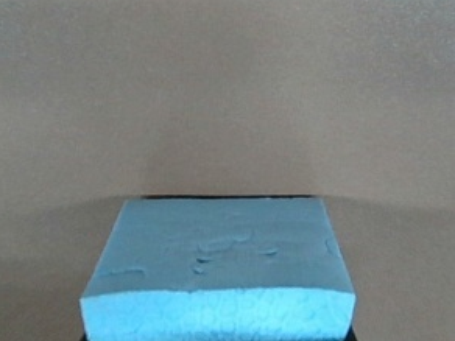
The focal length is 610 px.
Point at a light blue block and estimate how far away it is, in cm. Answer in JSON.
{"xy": [218, 301], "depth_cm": 12.8}
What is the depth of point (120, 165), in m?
0.187
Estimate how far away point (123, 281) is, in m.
0.133
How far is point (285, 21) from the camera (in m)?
0.179
